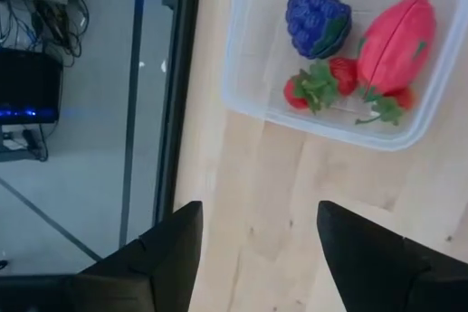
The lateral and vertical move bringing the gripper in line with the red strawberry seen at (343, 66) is 7.5 cm right and 5.1 cm up.
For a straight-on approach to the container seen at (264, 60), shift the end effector 1.8 cm right and 5.5 cm up.
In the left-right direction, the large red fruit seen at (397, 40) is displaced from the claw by 9.8 cm right.
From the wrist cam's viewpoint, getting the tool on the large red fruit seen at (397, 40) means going up.
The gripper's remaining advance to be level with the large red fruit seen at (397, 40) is 11.7 cm.
